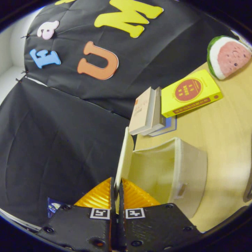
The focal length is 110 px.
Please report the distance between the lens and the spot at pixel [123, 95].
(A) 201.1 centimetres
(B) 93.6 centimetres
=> B
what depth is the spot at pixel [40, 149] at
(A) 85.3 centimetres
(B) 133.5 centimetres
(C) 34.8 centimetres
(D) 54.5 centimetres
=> A
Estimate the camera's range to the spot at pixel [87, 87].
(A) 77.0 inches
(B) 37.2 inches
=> B
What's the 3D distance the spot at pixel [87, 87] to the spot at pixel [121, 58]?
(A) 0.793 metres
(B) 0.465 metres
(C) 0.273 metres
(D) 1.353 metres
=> B
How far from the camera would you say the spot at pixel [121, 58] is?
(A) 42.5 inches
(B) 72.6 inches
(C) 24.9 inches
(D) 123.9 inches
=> C
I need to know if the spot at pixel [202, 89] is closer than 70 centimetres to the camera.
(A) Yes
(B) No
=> A
